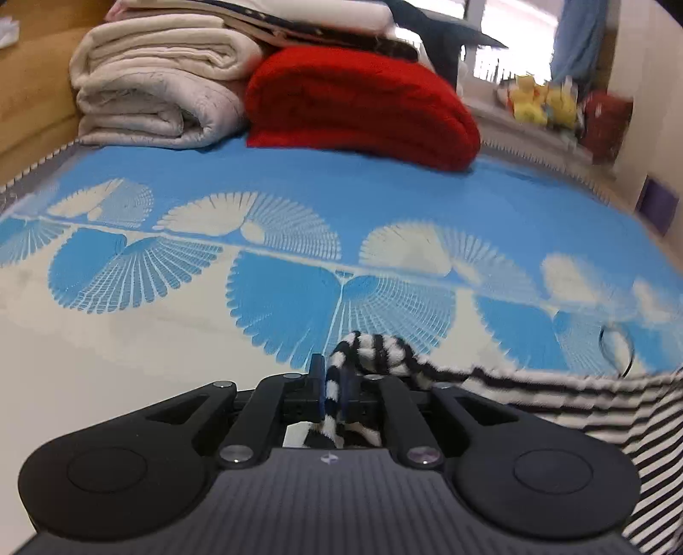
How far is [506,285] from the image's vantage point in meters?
0.350

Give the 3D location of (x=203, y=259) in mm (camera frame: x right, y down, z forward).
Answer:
(-147, -30, 336)

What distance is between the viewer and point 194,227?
379 mm

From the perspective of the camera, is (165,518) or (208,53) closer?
(165,518)

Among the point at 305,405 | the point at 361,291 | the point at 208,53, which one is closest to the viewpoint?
the point at 305,405

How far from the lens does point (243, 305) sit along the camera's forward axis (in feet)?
0.959

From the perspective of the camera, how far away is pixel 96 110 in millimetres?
617

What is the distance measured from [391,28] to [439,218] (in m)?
0.558

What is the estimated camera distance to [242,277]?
31.9cm

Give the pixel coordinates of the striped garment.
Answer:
(555, 397)

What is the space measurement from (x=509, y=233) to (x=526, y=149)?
26.61 inches

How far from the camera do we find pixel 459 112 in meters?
0.603

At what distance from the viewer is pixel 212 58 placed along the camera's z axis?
57.2cm

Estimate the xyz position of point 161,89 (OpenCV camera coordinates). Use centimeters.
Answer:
(-41.2, -47.0, 57.3)

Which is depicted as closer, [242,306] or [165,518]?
[165,518]

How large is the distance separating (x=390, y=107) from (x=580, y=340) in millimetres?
583

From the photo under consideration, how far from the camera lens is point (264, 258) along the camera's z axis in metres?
0.345

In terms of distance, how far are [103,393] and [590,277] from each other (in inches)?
24.91
